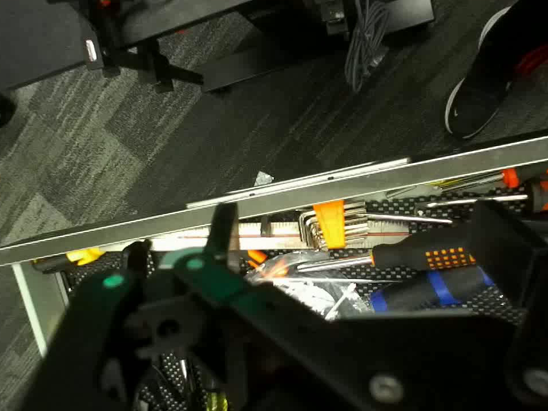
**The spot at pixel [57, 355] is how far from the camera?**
3.2 inches, roughly.

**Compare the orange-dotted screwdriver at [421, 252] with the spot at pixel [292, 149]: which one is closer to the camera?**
Looks like the orange-dotted screwdriver at [421, 252].

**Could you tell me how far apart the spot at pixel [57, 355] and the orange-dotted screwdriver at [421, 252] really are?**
About 14.0 inches.

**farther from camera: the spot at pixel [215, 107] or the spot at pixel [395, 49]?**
I'd go with the spot at pixel [215, 107].

